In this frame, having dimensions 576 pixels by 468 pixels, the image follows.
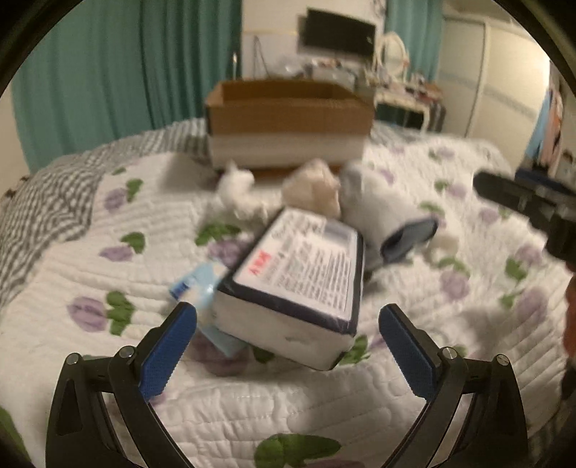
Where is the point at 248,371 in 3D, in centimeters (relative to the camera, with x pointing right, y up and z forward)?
(-2.9, -10.1, 14.0)

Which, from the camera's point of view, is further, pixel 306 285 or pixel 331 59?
pixel 331 59

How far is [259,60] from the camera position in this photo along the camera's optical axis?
4.938 ft

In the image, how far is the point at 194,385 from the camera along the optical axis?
0.12 m

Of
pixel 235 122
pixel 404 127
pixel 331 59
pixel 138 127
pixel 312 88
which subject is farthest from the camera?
pixel 404 127

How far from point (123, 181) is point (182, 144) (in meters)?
0.14

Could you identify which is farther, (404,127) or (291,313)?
(404,127)

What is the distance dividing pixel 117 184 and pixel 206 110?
183 mm

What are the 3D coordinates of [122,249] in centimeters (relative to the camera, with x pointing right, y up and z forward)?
(-19.0, -1.6, 20.5)

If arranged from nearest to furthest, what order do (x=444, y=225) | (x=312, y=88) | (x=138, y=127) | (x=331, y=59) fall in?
(x=444, y=225) < (x=312, y=88) < (x=138, y=127) < (x=331, y=59)

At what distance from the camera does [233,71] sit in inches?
60.64

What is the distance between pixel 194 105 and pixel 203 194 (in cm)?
194.1

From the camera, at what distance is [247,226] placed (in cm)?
23.0

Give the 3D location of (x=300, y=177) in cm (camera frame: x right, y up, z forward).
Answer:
(1.1, 4.7, 18.0)

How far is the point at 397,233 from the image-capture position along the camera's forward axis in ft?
0.54

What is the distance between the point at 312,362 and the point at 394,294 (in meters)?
0.11

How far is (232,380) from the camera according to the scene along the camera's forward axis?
0.13 m

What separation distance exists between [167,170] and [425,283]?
35.4 centimetres

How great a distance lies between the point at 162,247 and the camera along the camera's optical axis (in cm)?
21.3

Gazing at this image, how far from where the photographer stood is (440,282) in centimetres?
19.1

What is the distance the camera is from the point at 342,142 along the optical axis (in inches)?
10.49

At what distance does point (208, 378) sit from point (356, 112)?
31.1 centimetres

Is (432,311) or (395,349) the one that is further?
(432,311)
